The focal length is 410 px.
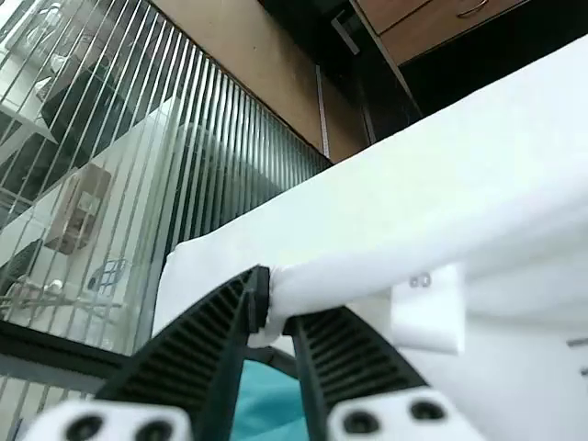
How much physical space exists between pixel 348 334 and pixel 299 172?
1155mm

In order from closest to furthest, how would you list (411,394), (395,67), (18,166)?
(411,394) < (18,166) < (395,67)

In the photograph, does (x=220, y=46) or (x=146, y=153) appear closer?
(x=146, y=153)

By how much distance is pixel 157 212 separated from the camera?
0.80 metres

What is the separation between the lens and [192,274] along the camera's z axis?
2.079ft

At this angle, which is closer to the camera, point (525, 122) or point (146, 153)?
point (525, 122)

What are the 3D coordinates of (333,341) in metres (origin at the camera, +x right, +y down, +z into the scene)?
(0.010, 0.029, 0.099)

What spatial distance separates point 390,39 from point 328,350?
1330 mm

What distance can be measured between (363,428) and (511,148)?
39.6cm

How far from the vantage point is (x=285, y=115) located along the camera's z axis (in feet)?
4.30

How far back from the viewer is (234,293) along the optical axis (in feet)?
0.39

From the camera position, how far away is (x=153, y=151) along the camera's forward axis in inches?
34.39

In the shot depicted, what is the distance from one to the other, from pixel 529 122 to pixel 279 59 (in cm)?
124.8

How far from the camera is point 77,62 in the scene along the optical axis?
847 millimetres

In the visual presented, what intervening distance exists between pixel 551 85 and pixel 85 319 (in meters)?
0.65

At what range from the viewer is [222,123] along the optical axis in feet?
3.62

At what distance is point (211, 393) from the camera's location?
84 millimetres

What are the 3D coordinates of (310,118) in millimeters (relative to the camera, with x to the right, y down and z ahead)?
(61, -346, 1423)

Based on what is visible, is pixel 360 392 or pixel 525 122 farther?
pixel 525 122

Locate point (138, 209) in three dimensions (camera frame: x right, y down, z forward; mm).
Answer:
(-287, -20, 771)

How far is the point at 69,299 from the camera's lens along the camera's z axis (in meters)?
0.60

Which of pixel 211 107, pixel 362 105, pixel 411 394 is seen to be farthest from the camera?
pixel 362 105

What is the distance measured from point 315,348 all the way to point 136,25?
1162 millimetres
